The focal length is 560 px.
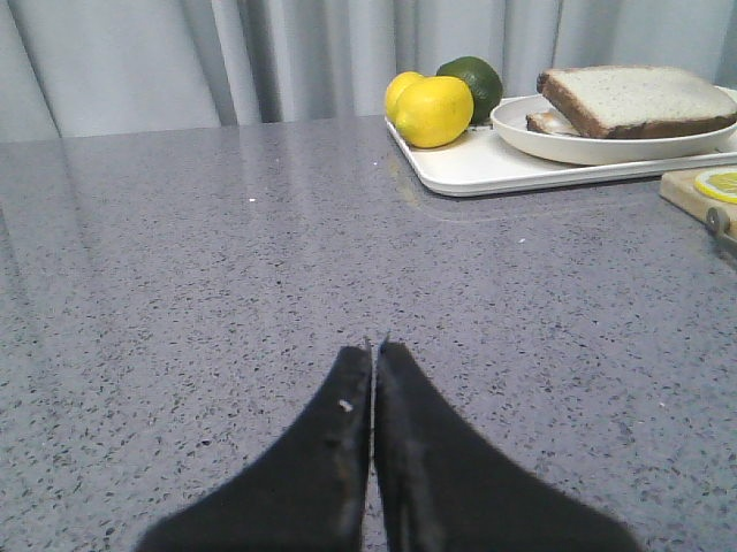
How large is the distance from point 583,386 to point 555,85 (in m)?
0.32

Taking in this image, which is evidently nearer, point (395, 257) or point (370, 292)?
point (370, 292)

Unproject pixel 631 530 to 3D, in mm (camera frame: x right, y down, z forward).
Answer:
(77, 82, 167)

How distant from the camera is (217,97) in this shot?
0.68m

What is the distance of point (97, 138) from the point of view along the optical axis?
67.5 centimetres

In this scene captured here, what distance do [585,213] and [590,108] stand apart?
110mm

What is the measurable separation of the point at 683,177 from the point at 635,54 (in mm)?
421

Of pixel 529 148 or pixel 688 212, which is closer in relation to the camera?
pixel 688 212

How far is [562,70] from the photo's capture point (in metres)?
0.49

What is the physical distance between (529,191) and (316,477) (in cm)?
38.0

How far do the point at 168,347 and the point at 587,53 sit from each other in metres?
0.64

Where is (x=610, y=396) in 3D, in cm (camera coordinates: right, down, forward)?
(9.2, 5.6, 21.7)

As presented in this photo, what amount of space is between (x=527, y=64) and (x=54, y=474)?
2.101 ft

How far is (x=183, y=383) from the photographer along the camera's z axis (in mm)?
243

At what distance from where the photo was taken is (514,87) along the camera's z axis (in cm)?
69.6

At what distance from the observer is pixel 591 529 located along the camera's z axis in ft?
0.20

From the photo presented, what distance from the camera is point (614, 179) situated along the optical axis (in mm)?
427

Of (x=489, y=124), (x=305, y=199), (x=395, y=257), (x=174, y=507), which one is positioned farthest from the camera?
(x=489, y=124)

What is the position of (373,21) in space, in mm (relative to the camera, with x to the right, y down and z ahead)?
(5, -260, 643)

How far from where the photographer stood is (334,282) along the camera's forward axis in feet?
1.03

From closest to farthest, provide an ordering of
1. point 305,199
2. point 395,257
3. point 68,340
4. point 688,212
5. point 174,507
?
point 174,507 < point 68,340 < point 395,257 < point 688,212 < point 305,199

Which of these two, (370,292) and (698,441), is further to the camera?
(370,292)

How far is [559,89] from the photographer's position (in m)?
0.47
